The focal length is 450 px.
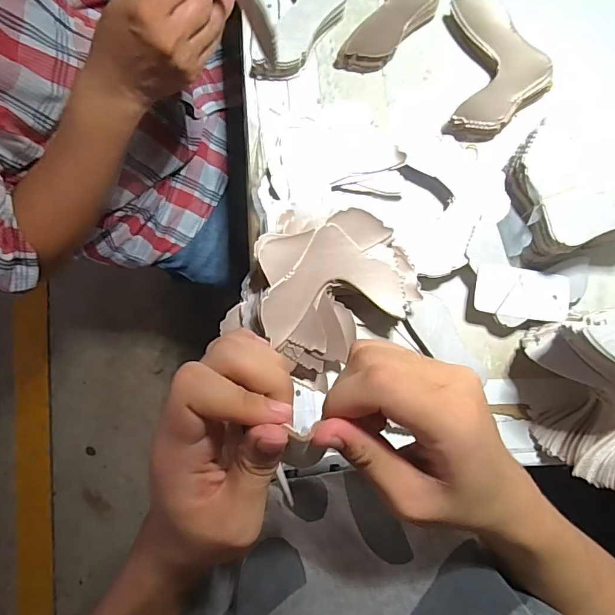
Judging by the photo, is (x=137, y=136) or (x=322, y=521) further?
(x=137, y=136)

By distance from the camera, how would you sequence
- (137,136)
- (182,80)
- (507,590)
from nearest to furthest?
(507,590) → (182,80) → (137,136)

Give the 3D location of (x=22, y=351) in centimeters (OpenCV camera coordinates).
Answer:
(-91.4, 14.6, 146.4)

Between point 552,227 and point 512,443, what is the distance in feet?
0.777

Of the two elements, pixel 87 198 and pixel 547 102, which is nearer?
pixel 87 198

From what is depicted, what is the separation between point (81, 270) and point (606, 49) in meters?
1.431

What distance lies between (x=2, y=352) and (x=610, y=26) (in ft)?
5.571

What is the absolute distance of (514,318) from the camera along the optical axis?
47.3 centimetres

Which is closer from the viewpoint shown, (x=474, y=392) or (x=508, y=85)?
(x=474, y=392)

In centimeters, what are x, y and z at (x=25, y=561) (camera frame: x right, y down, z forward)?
(-87.2, 79.4, 138.8)

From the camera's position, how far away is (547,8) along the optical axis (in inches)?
21.71

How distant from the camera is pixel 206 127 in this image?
0.728 m

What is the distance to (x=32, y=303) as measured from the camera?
4.752 feet

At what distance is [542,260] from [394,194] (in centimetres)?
18.1

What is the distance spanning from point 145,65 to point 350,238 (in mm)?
244

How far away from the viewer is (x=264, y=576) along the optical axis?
0.268 meters

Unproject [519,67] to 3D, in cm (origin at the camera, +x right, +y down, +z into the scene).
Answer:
(23.6, -26.3, 49.9)

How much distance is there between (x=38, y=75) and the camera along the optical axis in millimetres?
474

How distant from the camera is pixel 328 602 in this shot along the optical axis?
0.255m

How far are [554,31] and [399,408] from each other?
1.915 ft

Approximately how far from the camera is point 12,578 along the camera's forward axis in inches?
55.58

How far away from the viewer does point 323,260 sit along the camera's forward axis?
44.9 cm

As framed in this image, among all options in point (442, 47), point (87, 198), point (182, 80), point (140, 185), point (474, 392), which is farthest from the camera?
point (140, 185)
